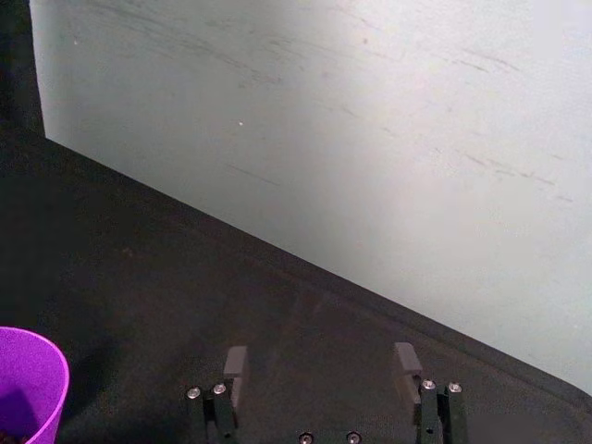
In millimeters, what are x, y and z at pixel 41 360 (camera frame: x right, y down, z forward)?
(-108, 58, 153)

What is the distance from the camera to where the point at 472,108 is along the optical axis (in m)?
0.571

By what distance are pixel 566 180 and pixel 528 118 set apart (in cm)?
11.6

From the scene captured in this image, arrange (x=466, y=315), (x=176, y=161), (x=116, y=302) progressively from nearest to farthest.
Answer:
(x=116, y=302) < (x=466, y=315) < (x=176, y=161)

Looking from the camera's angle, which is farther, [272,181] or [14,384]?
[272,181]

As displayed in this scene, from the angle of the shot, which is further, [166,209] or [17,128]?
[17,128]

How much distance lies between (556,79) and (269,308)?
0.527m

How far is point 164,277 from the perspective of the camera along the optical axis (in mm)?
333

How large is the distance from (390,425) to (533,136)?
1.641ft

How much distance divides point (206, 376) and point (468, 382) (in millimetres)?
238

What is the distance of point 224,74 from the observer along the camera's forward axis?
0.678 meters

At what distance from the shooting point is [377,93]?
1.992 feet

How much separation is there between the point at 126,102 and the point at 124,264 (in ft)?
1.840

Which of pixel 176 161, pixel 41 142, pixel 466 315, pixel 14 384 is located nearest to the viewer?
pixel 14 384

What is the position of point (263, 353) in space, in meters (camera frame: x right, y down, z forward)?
(-0.026, 0.106, 0.294)

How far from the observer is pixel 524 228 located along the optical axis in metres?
0.610

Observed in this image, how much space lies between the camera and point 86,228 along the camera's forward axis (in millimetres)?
355

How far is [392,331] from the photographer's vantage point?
1.183 feet

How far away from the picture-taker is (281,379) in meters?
0.279

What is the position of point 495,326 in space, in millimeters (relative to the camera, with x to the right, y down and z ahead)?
(383, 200, 693)

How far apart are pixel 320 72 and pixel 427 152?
0.228 m

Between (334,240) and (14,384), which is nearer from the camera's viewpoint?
(14,384)

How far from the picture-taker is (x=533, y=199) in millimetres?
590
